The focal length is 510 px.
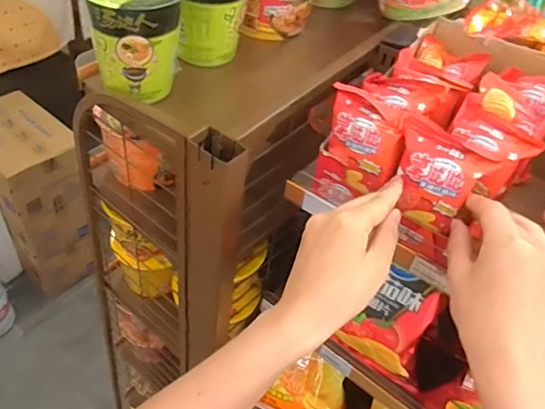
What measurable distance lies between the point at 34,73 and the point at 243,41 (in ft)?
4.648

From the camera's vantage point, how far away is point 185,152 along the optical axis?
0.487 m

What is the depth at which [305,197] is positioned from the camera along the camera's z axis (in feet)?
1.812

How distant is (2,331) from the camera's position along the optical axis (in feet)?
5.601

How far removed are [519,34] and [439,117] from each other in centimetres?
23.8

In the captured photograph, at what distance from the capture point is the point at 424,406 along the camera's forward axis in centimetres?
62.7

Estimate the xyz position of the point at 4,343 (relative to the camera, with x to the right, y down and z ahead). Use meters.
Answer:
(-0.963, 0.500, 1.718)

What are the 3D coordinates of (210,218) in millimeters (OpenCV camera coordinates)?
(-65, 14, 521)

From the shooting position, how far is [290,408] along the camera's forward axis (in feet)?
2.668

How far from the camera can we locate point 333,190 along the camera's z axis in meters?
0.529

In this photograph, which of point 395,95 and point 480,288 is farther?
point 395,95

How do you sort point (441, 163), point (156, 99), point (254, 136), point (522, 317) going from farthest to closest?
point (156, 99)
point (254, 136)
point (441, 163)
point (522, 317)

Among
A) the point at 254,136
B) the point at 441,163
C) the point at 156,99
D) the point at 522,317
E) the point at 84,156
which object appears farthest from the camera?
the point at 84,156

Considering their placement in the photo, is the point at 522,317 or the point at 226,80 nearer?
the point at 522,317

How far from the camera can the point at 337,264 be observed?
1.275 feet

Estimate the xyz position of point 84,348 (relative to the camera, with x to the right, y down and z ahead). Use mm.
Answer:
(-680, 521, 1769)

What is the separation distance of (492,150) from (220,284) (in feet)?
1.059

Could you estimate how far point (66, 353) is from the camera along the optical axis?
5.750 feet

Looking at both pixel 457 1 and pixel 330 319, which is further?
pixel 457 1

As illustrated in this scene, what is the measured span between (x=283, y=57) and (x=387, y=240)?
0.368 meters

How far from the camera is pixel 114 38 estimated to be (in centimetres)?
51.6

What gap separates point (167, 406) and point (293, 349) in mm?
103

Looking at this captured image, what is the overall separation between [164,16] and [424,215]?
1.036 ft
